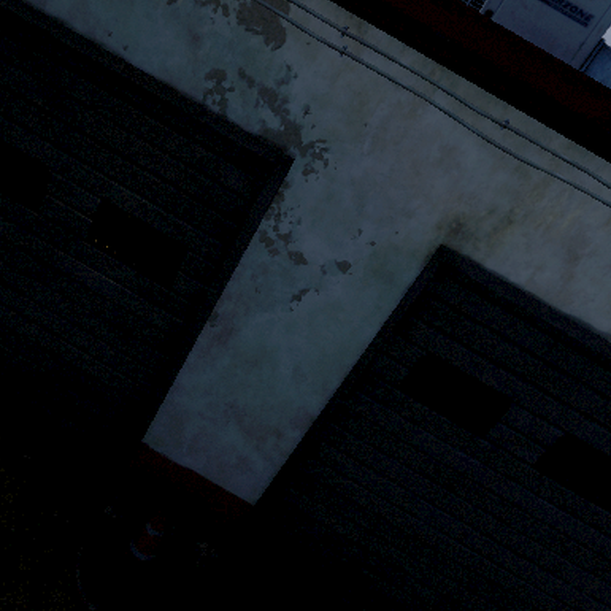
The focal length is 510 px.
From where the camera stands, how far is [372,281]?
3243 millimetres

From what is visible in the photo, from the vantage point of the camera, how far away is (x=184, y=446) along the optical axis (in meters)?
3.76

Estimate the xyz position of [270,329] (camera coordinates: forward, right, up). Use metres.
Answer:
(3.40, -0.25, -0.17)

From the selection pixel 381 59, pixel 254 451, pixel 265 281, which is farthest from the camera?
pixel 254 451

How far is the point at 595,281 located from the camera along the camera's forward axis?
10.3ft

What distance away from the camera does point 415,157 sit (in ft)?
9.83

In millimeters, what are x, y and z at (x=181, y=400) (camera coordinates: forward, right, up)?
(3633, -918, -707)

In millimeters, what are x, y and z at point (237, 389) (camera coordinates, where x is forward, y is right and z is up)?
(3563, -496, -606)

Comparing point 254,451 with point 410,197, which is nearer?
point 410,197

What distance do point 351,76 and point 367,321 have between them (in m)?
1.44

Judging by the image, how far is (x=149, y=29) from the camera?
2878 millimetres

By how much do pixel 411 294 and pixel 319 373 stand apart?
797mm

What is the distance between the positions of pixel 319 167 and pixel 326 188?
5.0 inches

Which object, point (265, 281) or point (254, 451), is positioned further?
point (254, 451)

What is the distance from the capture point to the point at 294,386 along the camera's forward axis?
11.5 feet

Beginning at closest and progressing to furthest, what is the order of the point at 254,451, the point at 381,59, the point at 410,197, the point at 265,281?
the point at 381,59
the point at 410,197
the point at 265,281
the point at 254,451

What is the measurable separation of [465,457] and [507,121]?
88.8 inches

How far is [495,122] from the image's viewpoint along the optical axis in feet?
9.52

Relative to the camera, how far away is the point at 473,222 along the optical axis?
309 centimetres

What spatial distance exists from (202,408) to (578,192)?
8.88ft

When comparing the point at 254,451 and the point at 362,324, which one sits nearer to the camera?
the point at 362,324

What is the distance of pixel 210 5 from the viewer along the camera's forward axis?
2.82 metres

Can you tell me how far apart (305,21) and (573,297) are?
2.20m
